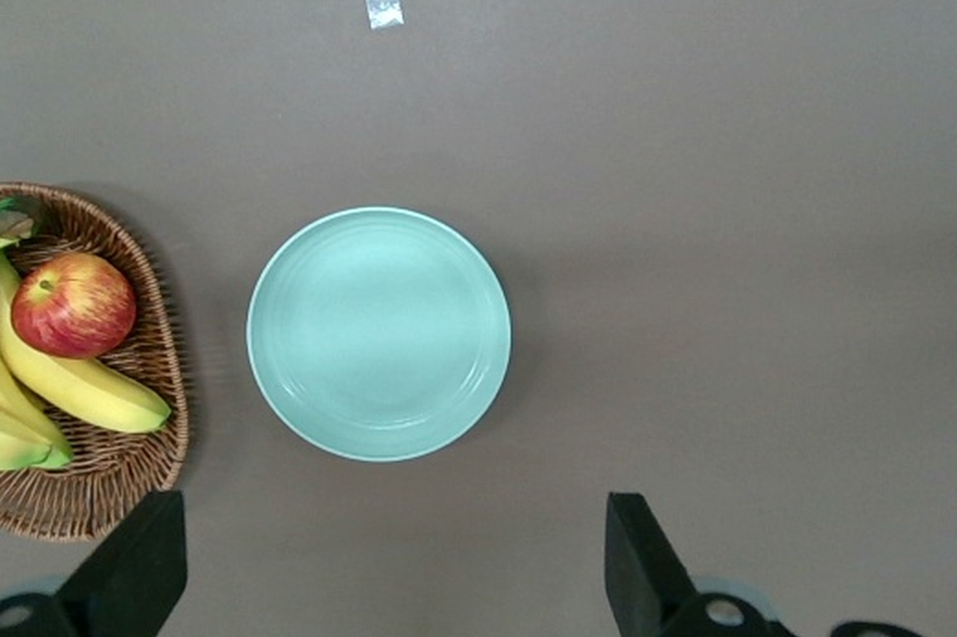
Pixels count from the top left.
To help someone find the small pale tag @ (382,2), should I tell them to look right of the red apple in the image? Return JSON.
Answer: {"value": "yes"}
Suppose the red apple stays put and the gripper edges left from the camera's view. Does the gap between them shrink? Return JSON.
Answer: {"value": "yes"}
